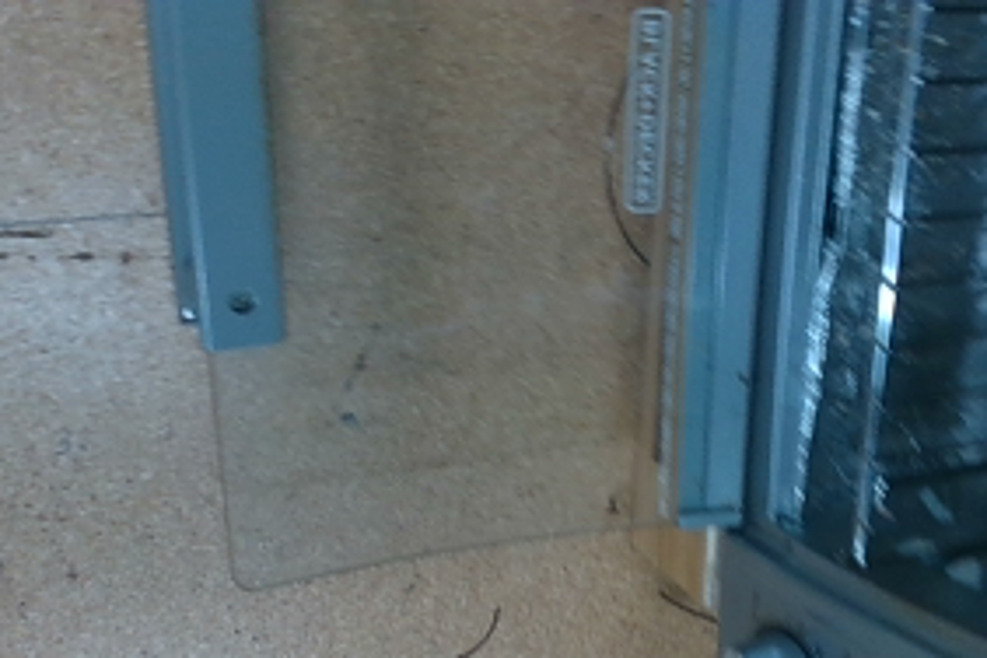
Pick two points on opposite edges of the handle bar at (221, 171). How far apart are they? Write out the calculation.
True size ~ 3.1 cm
Endpoints: (161, 177), (269, 167)
Size in pixels = sqrt((269 - 161)**2 + (177 - 167)**2) = 108 px
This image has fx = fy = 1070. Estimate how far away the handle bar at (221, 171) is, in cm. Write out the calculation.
Depth = focal length * true size / size in pixels = 1070 * 3.1 / 108 = 30.7 cm
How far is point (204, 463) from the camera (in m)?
0.380
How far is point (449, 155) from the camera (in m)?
0.376
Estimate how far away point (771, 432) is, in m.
0.358
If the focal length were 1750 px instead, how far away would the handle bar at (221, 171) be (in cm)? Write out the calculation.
Depth = focal length * true size / size in pixels = 1750 * 3.1 / 108 = 50.2 cm
